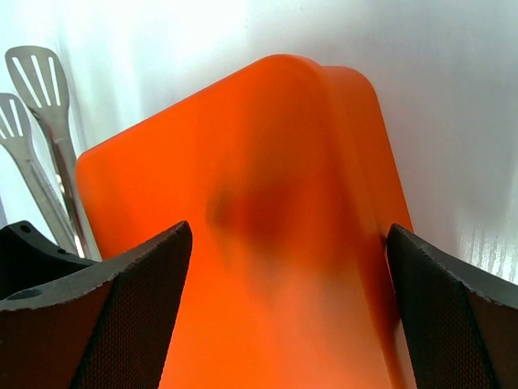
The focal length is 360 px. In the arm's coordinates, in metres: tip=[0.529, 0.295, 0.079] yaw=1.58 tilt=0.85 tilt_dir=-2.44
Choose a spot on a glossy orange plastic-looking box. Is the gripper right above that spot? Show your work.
Glossy orange plastic-looking box: at (273, 160)
Spot straight below the gripper: (287, 233)
Error right in the picture ≈ 0.000 m
Error up in the picture ≈ 0.032 m
Picture right, in the arm's axes = (cos(yaw), sin(yaw)) = (cos(1.58), sin(1.58)) = (-0.009, 1.000)
Picture up, in the arm's axes = (-sin(yaw), cos(yaw)) = (-1.000, -0.009)
Move = error right × picture right + error up × picture up = 0.000 × (-0.009, 1.000) + 0.032 × (-1.000, -0.009) = (-0.032, 0.000) m
Goal = tip + move = (0.529, 0.295) + (-0.032, 0.000) = (0.497, 0.295) m
Length of the move = √((-0.032)² + 0.000²) = 0.032 m
Lined up (within 0.02 m)? 0.032 ≥ 0.02, so no
